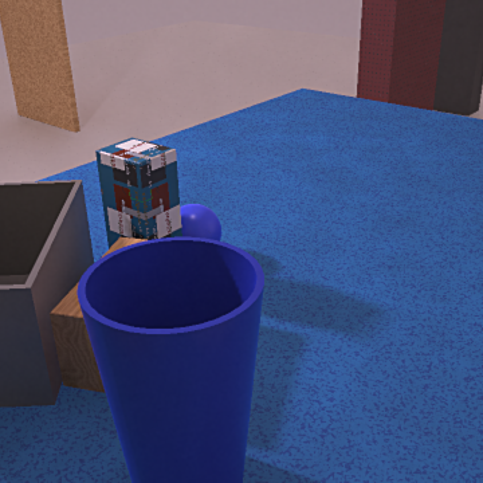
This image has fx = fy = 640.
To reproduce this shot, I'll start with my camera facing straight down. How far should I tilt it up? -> 62°
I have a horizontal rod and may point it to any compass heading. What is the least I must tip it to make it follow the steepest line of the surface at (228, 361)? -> 84°
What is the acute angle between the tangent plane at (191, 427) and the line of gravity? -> 6°
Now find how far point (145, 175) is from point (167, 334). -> 21.6 cm
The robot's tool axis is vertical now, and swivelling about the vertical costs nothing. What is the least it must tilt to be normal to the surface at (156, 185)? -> 90°
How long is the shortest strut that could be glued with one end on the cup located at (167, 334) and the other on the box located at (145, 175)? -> 13.9 cm
